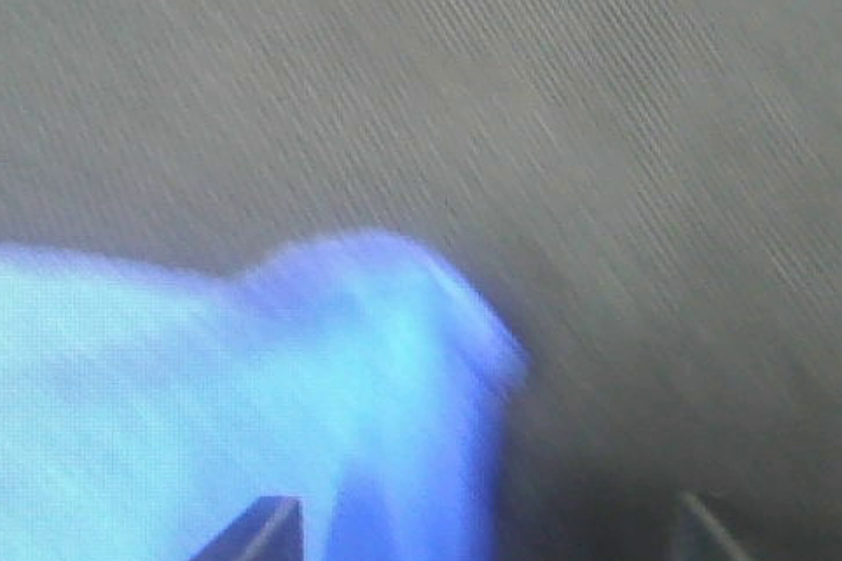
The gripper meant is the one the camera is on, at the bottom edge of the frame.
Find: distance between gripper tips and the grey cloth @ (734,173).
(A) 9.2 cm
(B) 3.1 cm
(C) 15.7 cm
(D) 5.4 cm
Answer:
A
